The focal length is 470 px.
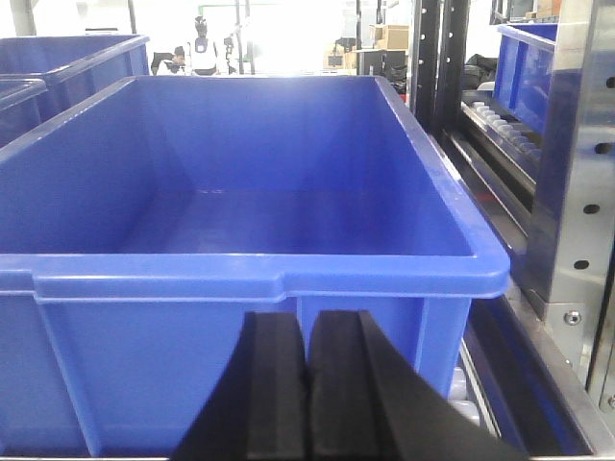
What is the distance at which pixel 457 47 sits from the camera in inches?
37.38

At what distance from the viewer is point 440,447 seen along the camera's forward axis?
67 mm

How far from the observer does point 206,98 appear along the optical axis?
2.163 ft

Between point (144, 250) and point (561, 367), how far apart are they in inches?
17.50

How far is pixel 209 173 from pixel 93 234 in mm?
230

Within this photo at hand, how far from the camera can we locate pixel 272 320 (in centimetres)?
10.4

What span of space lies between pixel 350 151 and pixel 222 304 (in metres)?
0.466

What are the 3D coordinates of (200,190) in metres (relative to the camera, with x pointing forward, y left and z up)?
(0.711, 0.157, 0.037)

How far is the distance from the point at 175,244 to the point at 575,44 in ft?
1.489

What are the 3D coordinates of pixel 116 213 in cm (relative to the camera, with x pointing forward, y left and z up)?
(56.7, 22.4, 0.2)

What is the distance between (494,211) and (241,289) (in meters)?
0.562

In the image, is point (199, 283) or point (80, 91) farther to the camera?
point (80, 91)

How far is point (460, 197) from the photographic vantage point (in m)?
0.315

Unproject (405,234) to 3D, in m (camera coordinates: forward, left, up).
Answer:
(0.433, -0.091, -0.018)

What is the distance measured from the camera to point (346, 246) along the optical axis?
0.570 metres

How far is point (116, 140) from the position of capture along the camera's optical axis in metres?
0.575

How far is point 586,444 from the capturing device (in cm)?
32.2

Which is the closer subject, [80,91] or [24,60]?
[80,91]

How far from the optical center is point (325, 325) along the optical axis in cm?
10.2

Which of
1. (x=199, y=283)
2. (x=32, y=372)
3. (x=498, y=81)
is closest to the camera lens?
(x=199, y=283)

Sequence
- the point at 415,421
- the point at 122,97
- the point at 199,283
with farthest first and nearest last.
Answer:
the point at 122,97 > the point at 199,283 > the point at 415,421

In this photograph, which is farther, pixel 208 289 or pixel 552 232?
pixel 552 232

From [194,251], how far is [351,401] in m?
0.506
